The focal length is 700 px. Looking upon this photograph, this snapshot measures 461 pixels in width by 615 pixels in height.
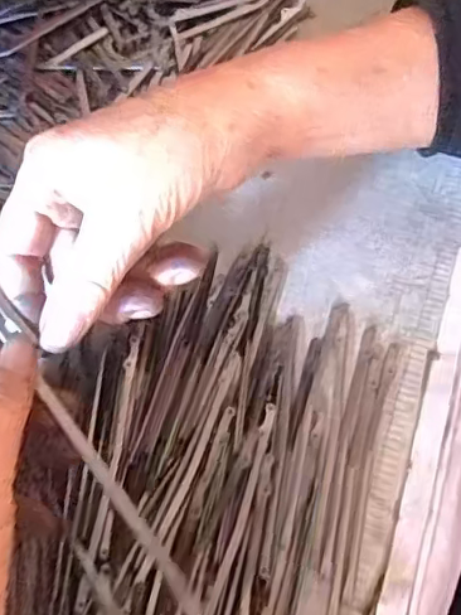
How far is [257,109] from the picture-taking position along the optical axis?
0.821 feet

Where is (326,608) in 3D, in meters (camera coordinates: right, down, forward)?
(0.033, 0.100, 0.263)

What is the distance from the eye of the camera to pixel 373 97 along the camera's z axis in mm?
270

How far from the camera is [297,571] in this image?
0.267 metres

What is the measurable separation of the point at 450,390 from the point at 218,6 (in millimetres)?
237

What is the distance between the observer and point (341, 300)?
1.009 feet

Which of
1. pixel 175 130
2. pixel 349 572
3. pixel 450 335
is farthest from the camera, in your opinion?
pixel 450 335

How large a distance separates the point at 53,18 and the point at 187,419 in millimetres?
236

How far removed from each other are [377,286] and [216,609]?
14.0 centimetres

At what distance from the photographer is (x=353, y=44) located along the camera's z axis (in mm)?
268

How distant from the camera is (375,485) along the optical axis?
278 millimetres

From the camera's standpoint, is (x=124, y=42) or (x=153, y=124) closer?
(x=153, y=124)

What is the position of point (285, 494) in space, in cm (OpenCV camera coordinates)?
(2.0, 6.7, 27.5)

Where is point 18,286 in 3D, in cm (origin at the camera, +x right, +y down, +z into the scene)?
(-8.0, -0.9, 26.8)

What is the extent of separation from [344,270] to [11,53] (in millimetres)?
215

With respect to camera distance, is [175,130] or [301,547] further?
[301,547]

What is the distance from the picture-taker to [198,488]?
0.272 m

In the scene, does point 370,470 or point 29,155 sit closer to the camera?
point 29,155

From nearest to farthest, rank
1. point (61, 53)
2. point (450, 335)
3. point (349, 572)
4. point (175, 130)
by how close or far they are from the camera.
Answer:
point (175, 130), point (349, 572), point (450, 335), point (61, 53)

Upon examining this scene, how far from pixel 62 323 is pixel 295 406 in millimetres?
98

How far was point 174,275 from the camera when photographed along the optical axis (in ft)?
0.889

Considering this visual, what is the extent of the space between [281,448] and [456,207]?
13.8 centimetres

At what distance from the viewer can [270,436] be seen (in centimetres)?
28.0
